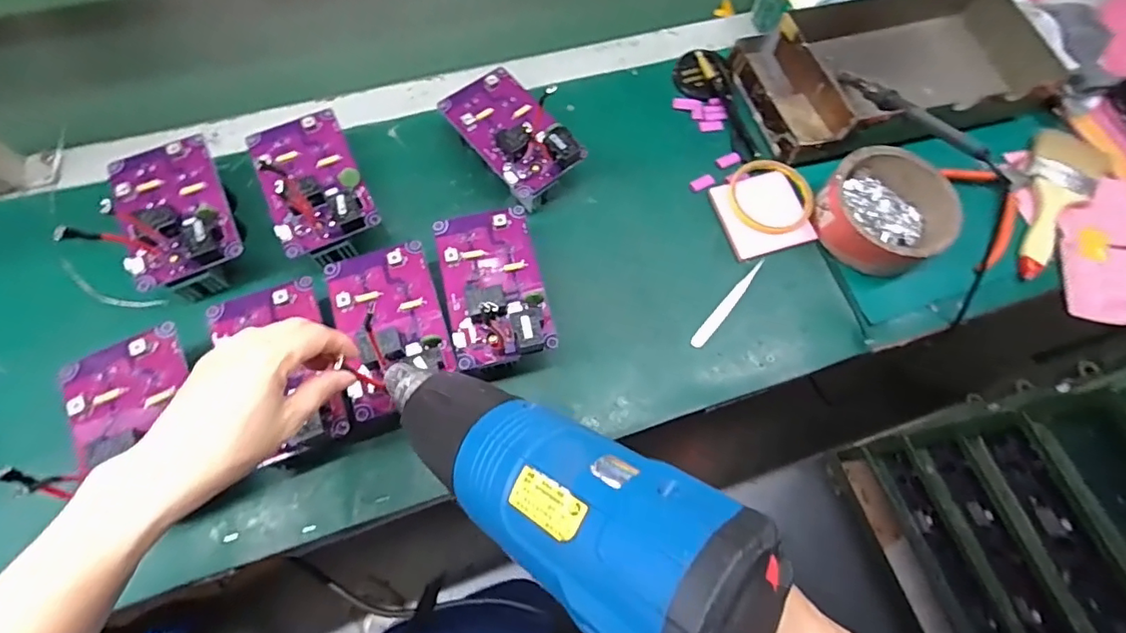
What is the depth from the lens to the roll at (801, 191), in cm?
56.7
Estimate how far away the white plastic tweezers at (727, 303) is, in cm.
53.1
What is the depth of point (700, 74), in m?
0.630
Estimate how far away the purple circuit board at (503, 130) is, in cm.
55.4
